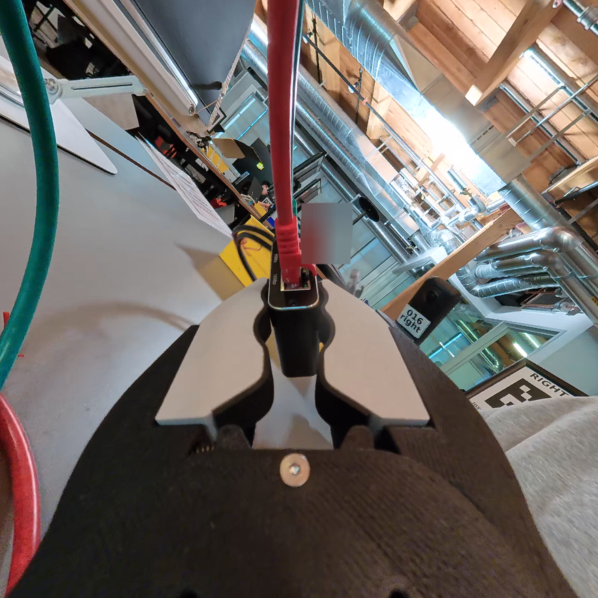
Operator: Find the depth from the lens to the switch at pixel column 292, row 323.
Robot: 110 mm
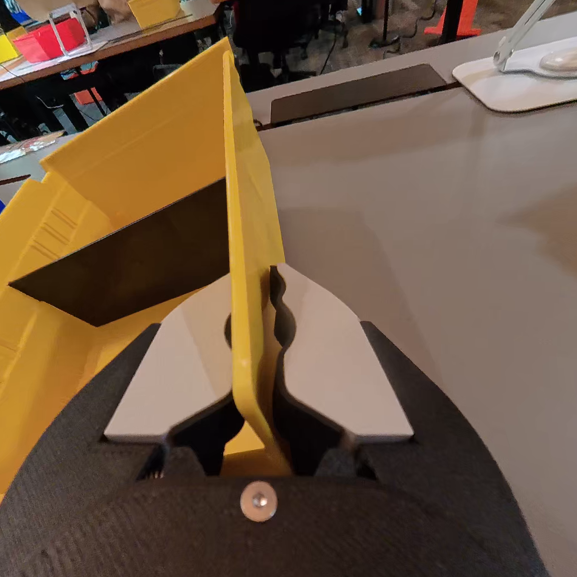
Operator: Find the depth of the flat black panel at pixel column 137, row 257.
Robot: 213 mm
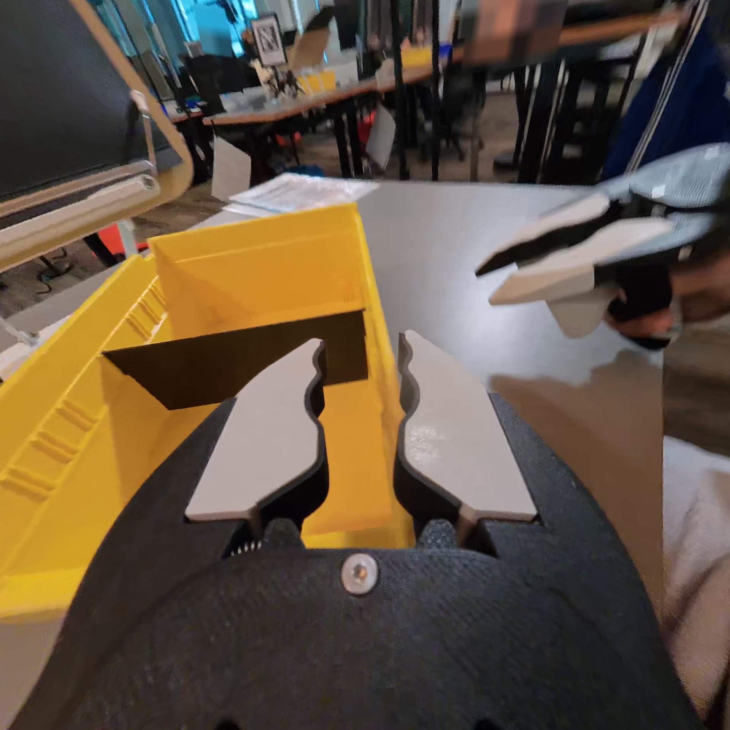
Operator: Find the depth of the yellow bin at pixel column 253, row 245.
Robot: 314 mm
